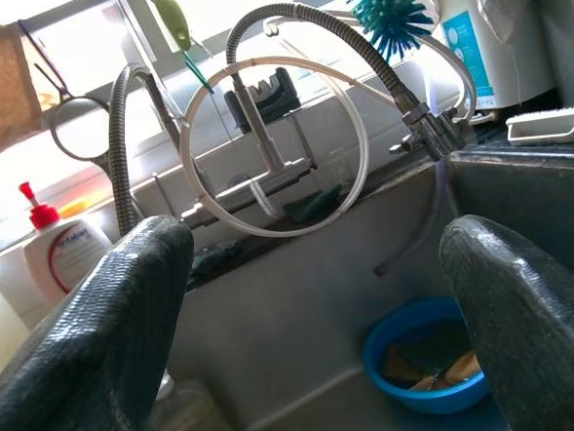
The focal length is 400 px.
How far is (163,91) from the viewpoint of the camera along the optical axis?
0.443 meters

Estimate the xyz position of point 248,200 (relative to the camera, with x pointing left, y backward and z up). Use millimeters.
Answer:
(48, -472, 19)

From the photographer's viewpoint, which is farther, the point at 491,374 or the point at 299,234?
the point at 299,234

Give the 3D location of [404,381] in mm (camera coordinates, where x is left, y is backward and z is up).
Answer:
(-138, -450, -195)

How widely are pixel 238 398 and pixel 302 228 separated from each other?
0.788ft

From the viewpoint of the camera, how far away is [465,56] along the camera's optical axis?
46.2 centimetres

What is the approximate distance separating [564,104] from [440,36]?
175 mm

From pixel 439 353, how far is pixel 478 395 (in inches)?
3.06

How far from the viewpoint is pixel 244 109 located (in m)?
0.469

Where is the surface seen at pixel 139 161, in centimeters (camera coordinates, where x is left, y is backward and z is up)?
(19.9, -52.2, 7.3)

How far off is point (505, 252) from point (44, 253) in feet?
1.585

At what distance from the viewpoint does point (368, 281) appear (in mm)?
514

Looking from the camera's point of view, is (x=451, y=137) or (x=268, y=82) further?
(x=268, y=82)

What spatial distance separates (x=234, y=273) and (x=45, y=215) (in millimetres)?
230

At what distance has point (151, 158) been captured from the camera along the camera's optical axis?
1.693 ft

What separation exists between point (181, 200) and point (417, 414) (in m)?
0.376

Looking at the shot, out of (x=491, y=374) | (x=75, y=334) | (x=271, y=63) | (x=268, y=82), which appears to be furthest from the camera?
(x=268, y=82)

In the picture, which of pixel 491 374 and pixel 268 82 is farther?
pixel 268 82

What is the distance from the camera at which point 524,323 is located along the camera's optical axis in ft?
0.212

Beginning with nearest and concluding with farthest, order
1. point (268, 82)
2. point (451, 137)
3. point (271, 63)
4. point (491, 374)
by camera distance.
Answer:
point (491, 374)
point (451, 137)
point (271, 63)
point (268, 82)

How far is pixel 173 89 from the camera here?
1.512ft

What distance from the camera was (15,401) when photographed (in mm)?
51

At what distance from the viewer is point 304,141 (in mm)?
496
